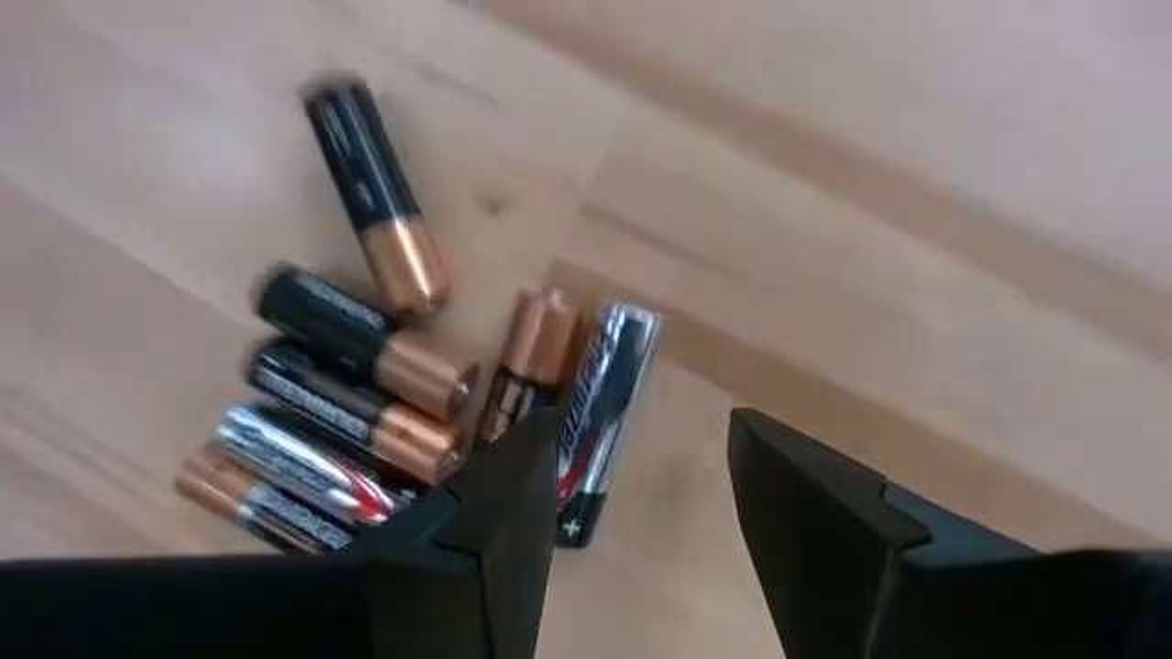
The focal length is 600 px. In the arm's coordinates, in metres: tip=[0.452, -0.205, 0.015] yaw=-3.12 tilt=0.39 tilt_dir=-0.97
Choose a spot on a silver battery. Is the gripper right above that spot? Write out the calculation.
Silver battery: pixel (599, 412)
Going straight down, the gripper lands at: (660, 420)
Error right in the image ≈ -0.011 m
Error up in the image ≈ 0.002 m
Image right, in the arm's axes = (cos(yaw), sin(yaw)) = (cos(-3.12), sin(-3.12)) = (-1.000, -0.022)
Image up, in the arm's axes = (-sin(yaw), cos(yaw)) = (0.022, -1.000)
Move = error right * image right + error up * image up = -0.011 * (-1.000, -0.022) + 0.002 * (0.022, -1.000) = (0.011, -0.002) m
Target = tip + move = (0.452, -0.205) + (0.011, -0.002) = (0.463, -0.207) m
Length of the move = sqrt(0.011^2 + (-0.002)^2) = 0.011 m
Lined up (within 0.02 m)? 0.011 < 0.02, so yes
